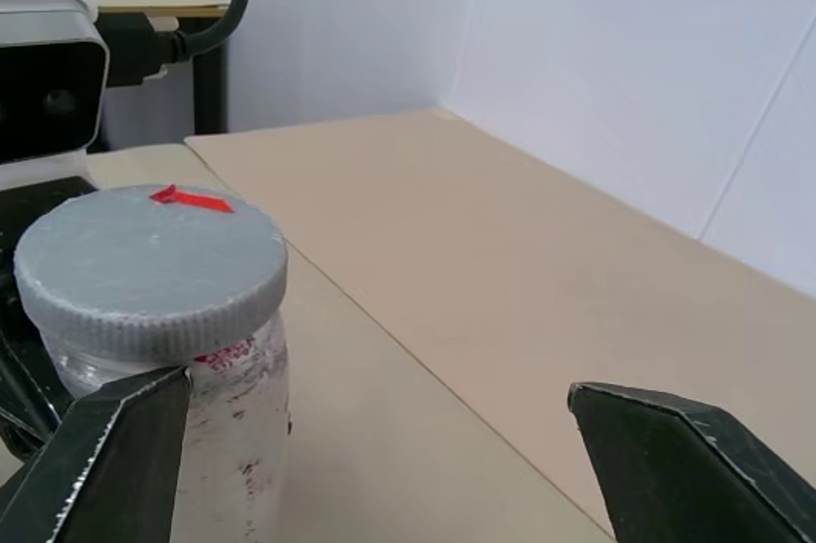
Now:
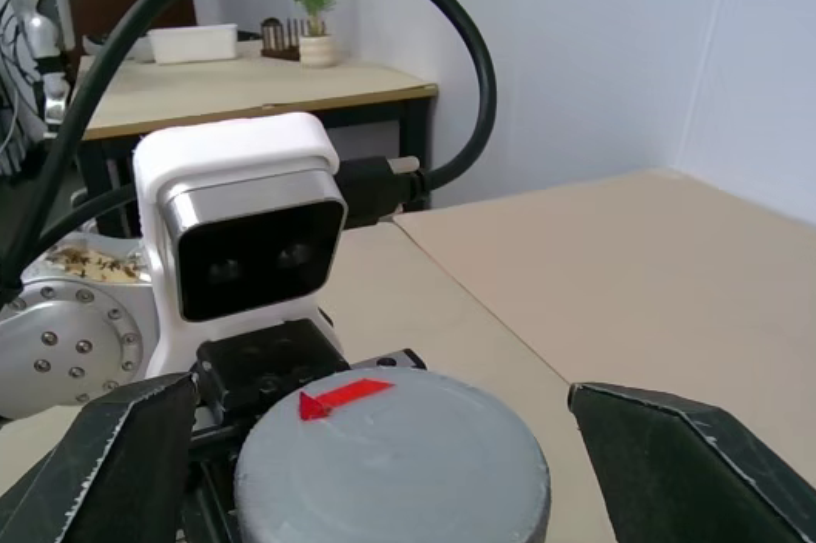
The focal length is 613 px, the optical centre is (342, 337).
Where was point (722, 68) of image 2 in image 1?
[485, 17]
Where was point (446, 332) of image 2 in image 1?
hidden
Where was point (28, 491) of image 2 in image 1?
on the gripper
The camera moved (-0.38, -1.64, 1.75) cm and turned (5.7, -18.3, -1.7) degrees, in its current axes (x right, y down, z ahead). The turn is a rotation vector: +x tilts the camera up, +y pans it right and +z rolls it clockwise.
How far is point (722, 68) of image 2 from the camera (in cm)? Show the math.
Match in image 1: (485, 17)
Lens distortion: small
With the camera's turn undone = (485, 17) rotated by (-5.7, 18.3, 1.7) degrees = (713, 61)
Disparity in x = 713 - 722 = -9 px, too small to triangulate
Estimated depth ≈ 72.8 cm
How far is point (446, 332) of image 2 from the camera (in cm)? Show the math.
Match in image 1: hidden, so can't triangulate
Estimated depth ≈ 50.6 cm
